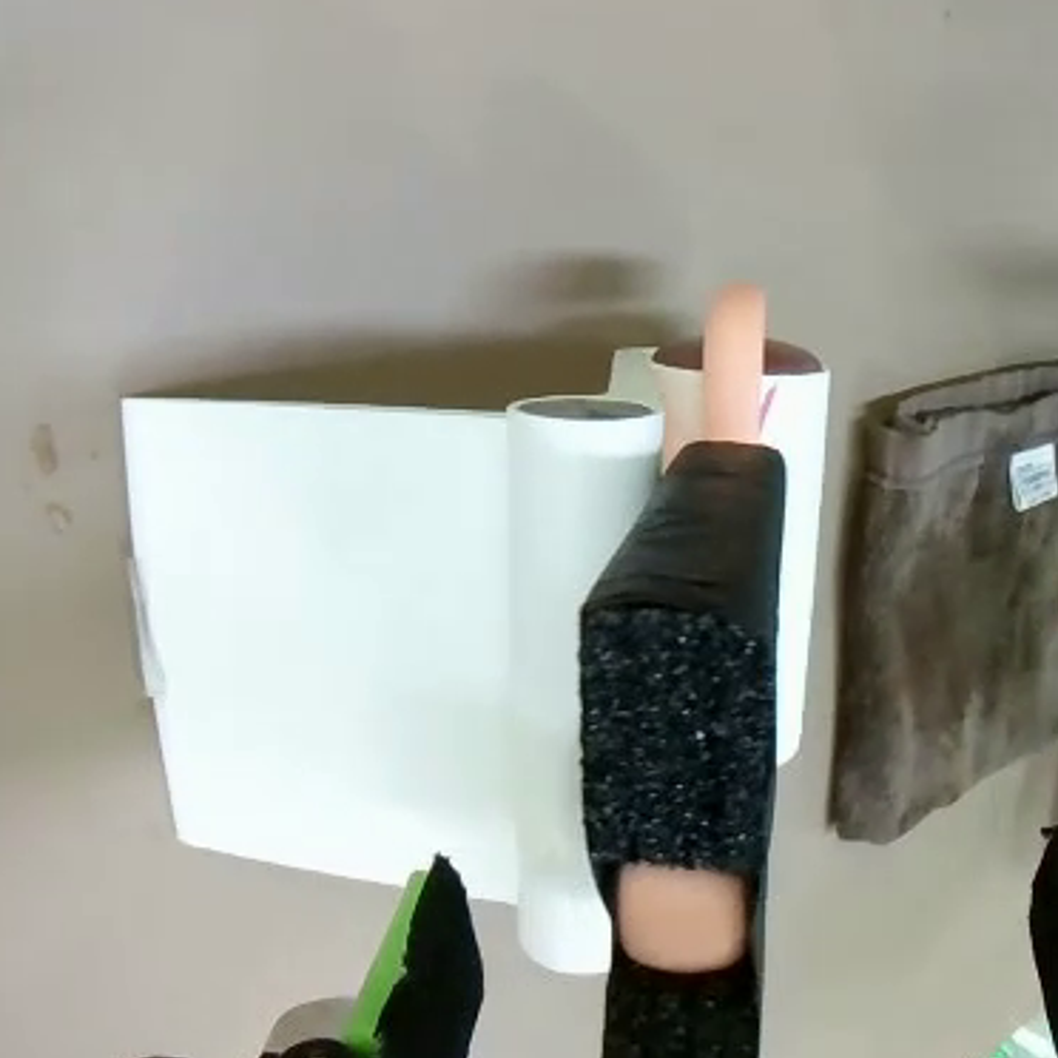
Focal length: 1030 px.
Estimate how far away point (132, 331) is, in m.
0.19
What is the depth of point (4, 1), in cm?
15.1
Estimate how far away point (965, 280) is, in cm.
35.4
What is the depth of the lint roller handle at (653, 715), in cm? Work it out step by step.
Actual span ≈ 2.0 cm
Endpoints: (580, 712), (774, 720)
Span in pixels = √((774 - 580)² + (720 - 712)²) = 194 px
Distance = focal length · actual span / span in pixels = 1030 · 2.0 / 194 = 10.6 cm
